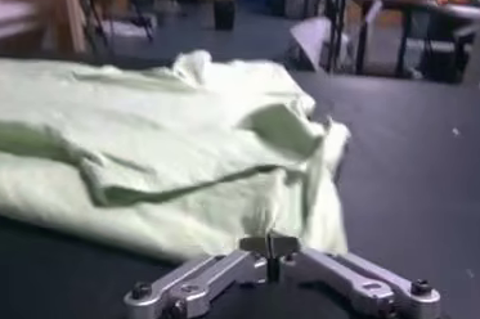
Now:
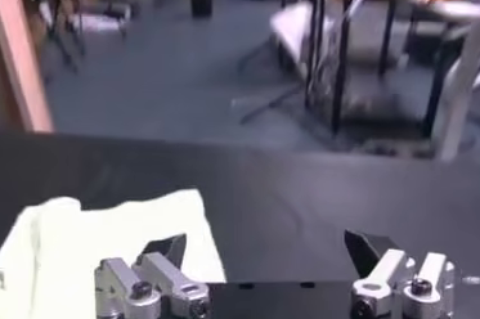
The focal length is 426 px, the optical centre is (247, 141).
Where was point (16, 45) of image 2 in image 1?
[78, 19]
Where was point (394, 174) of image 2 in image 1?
[403, 89]
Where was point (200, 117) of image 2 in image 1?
hidden
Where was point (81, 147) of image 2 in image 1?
[161, 64]
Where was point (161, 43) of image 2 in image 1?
[185, 50]
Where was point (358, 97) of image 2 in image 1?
hidden
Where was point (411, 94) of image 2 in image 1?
hidden
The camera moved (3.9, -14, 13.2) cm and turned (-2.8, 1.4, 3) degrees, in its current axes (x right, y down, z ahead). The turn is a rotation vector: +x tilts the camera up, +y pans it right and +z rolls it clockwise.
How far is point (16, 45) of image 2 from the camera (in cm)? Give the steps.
Match in image 1: (78, 19)
Lens distortion: small
Without the rotation = (78, 19) rotated by (2.8, -1.4, -3) degrees = (56, 4)
Disparity in y = 4 - 45 = -41 px
Pixels from centre = 4 - 141 = -137 px
Depth = (focal length * move down - pixels from centre * move ahead) / disparity = (426 * (-14) - (-137) * 13.2) / (-41) = (-5964 - (-1808.4)) / (-41) = -4155.6 / (-41) = 101.4 cm
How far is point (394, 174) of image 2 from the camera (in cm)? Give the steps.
Match in image 1: (403, 89)
Lens distortion: small
Without the rotation = (403, 89) rotated by (2.8, -1.4, -3) degrees = (389, 60)
Disparity in y = 60 - 174 = -114 px
Pixels from centre = 60 - 141 = -81 px
Depth = (focal length * move down - pixels from centre * move ahead) / disparity = (426 * (-14) - (-81) * 13.2) / (-114) = (-5964 - (-1069.2)) / (-114) = -4894.8 / (-114) = 42.9 cm
